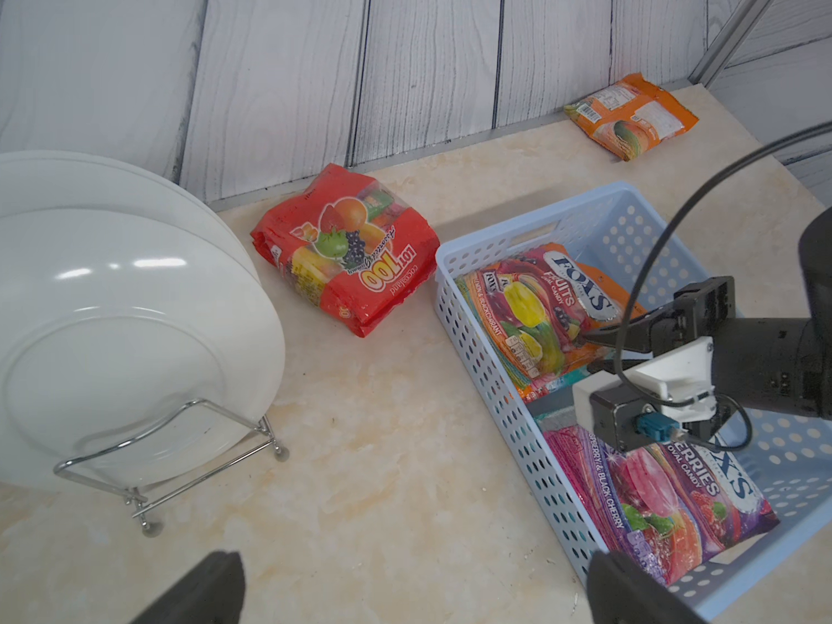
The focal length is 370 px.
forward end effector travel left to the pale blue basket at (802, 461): 20.1 centimeters
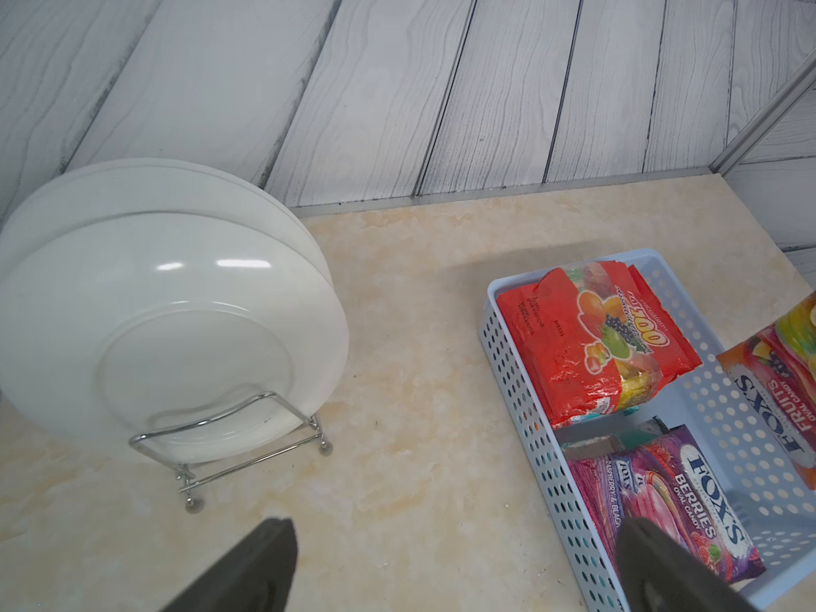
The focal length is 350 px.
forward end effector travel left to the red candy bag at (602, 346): 22.1 centimeters
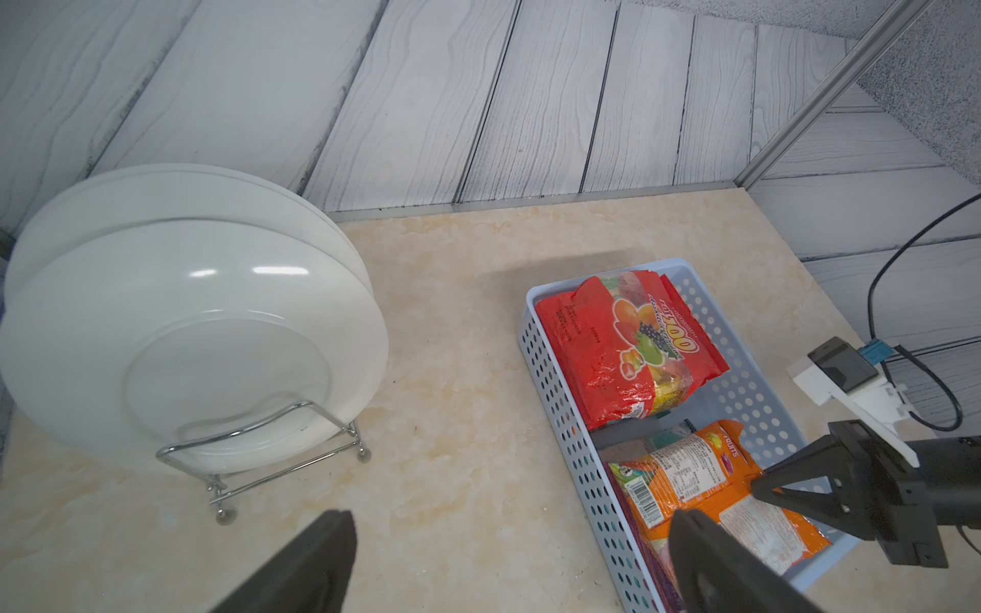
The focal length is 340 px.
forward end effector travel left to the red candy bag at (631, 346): 22.6 centimeters
